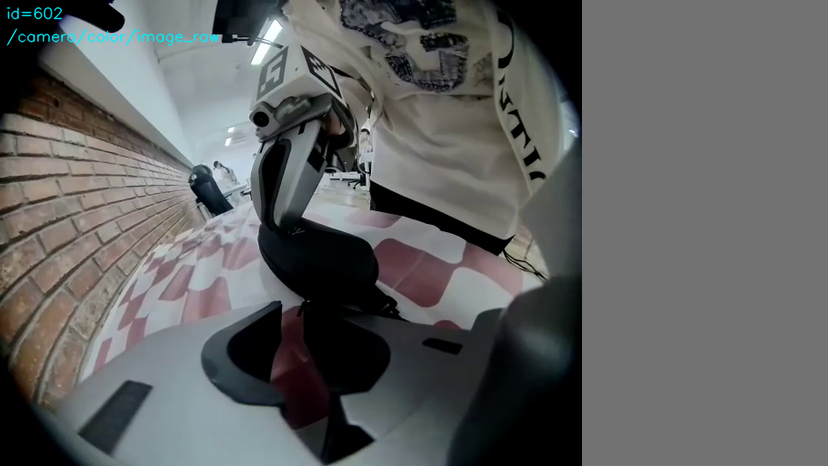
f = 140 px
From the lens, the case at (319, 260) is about 9.1 cm away.
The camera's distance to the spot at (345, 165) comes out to 16.2 cm.
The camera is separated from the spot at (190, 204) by 144.4 cm.
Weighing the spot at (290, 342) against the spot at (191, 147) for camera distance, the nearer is the spot at (290, 342).
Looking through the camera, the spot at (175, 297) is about 15.5 cm away.
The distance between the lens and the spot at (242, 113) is 245.4 cm.
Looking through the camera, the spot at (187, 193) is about 148.9 cm away.
